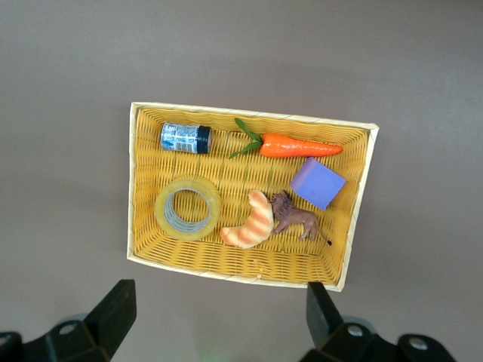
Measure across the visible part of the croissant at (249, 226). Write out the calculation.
Actual span ≈ 10.1 cm
Edges: (235, 245), (268, 202)
Span in pixels = √((268 − 235)² + (245 − 202)²) = 54 px
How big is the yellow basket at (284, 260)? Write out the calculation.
Actual span ≈ 38.2 cm
Edges: (130, 185), (358, 207)
Span in pixels = √((358 − 130)² + (207 − 185)²) = 229 px
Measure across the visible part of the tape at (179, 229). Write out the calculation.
Actual span ≈ 11.2 cm
Edges: (155, 207), (219, 207)
Span in pixels = 219 − 155 = 64 px
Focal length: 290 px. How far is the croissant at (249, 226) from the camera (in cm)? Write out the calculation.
Depth = focal length × actual span ÷ span in pixels = 290 × 10.1 ÷ 54 = 54.2 cm
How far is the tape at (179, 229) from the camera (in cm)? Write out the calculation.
Depth = focal length × actual span ÷ span in pixels = 290 × 11.2 ÷ 64 = 50.8 cm
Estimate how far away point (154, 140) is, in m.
0.514
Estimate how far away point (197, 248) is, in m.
0.558
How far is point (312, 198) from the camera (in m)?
0.478
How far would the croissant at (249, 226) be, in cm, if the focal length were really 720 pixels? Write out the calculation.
Depth = focal length × actual span ÷ span in pixels = 720 × 10.1 ÷ 54 = 134.7 cm
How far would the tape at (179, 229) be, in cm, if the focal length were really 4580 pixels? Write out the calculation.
Depth = focal length × actual span ÷ span in pixels = 4580 × 11.2 ÷ 64 = 801.5 cm
